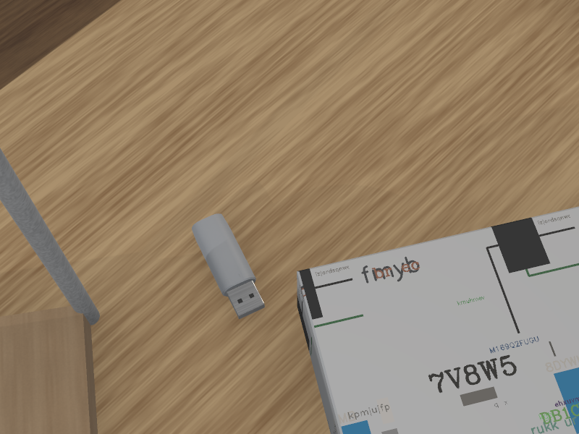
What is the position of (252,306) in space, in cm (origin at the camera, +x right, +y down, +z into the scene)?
(-1.5, 3.7, 36.5)

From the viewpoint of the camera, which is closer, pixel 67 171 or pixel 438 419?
pixel 438 419

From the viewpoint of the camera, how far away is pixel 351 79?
1.389 feet

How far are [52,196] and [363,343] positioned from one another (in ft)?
0.534

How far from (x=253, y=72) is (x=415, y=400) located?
0.186 m

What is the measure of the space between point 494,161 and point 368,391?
0.140 meters

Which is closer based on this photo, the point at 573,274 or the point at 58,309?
the point at 573,274

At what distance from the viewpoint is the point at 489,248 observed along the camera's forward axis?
34.0 cm

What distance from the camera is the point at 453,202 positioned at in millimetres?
394

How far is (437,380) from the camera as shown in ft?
1.041

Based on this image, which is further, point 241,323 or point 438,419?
point 241,323

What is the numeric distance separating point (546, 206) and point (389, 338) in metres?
0.115

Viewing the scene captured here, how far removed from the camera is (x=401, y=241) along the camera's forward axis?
0.386 meters

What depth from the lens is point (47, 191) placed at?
1.307ft

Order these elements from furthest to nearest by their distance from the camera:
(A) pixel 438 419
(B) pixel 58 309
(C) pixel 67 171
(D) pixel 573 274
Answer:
(C) pixel 67 171, (B) pixel 58 309, (D) pixel 573 274, (A) pixel 438 419

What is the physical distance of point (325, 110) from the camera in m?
0.416

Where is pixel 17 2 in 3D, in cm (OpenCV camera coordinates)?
(-47.2, -37.1, 152.5)

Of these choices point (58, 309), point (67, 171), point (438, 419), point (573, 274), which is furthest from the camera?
point (67, 171)

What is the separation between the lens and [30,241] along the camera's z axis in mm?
294

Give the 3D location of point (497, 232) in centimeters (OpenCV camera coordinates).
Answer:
(8.1, 0.6, 34.3)

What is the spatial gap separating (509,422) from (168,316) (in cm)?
14.6

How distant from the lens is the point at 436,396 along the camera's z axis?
0.315m

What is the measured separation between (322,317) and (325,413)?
4.7 centimetres
